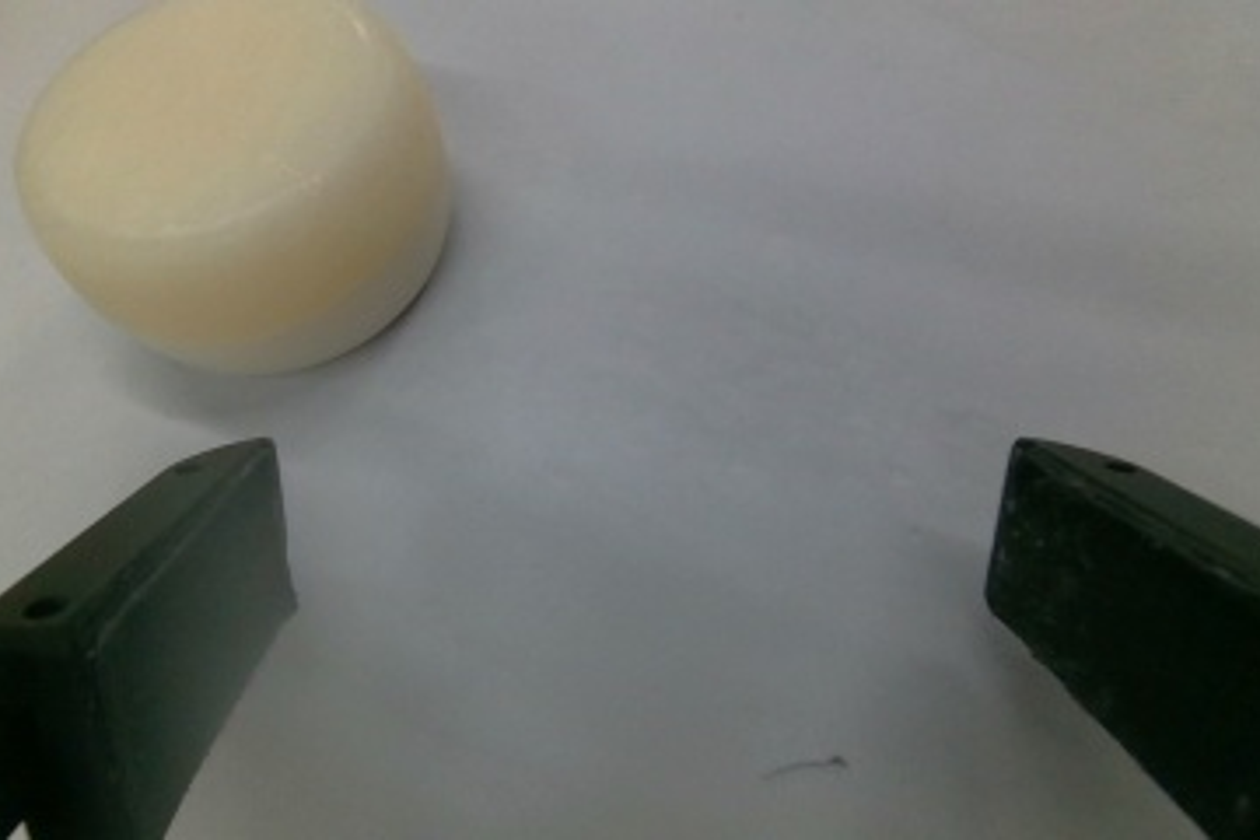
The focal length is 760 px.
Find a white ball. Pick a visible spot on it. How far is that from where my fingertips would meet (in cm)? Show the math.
Where the fingertips would meet: at (626, 463), depth ≈ 11.2 cm
White ball: at (236, 169), depth ≈ 11.0 cm
Ahead = object depth − fingertip depth = 11.0 − 11.2 = -0.2 cm
Right of the fingertips ≈ -5.7 cm
Down from the fingertips ≈ -4.3 cm
Straight-line distance = √(ahead² + right² + down²) = √((-0.2)² + (-5.7)² + (-4.3)²) = 7.1 cm
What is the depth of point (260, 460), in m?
0.09
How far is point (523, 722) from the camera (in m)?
0.11
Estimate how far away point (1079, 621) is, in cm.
7.6
